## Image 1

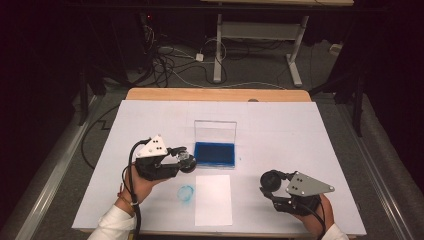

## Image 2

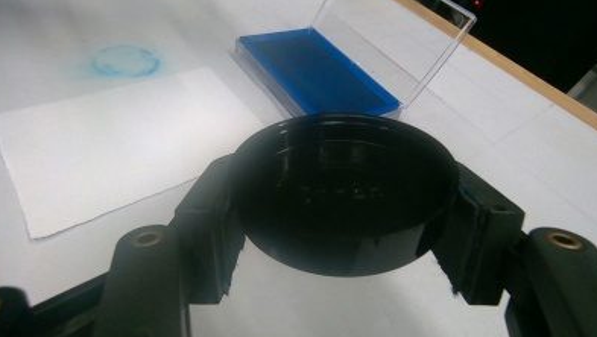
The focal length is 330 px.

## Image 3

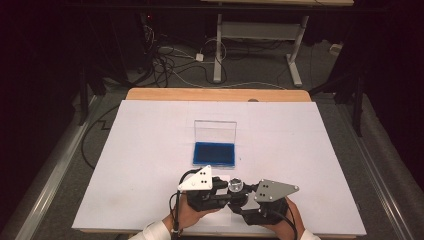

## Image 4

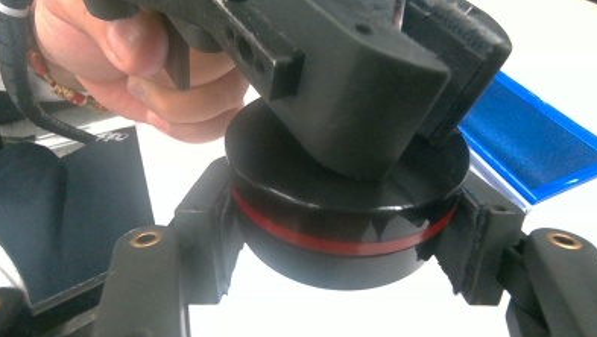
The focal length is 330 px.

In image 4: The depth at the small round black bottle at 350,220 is 6 centimeters.
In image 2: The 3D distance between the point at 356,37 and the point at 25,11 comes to 29 centimeters.
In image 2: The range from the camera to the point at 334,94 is 27 centimeters.
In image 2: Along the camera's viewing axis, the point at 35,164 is 19 centimeters out.
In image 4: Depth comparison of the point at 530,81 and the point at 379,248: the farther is the point at 530,81.
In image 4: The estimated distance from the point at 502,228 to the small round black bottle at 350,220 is 4 centimeters.
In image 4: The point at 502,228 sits 7 centimeters from the camera.
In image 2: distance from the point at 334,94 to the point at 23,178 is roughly 21 centimeters
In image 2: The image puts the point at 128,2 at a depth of 33 centimeters.
